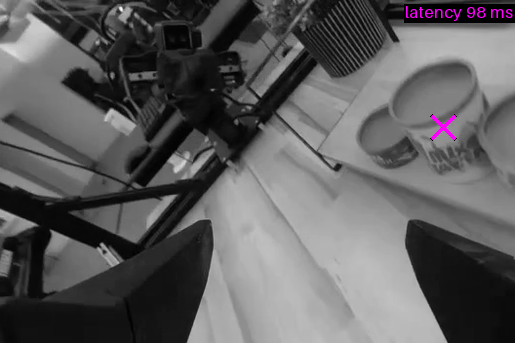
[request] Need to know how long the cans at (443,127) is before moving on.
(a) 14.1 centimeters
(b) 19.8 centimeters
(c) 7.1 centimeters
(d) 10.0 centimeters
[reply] d
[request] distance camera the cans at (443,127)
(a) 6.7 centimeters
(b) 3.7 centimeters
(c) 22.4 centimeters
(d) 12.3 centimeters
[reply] c
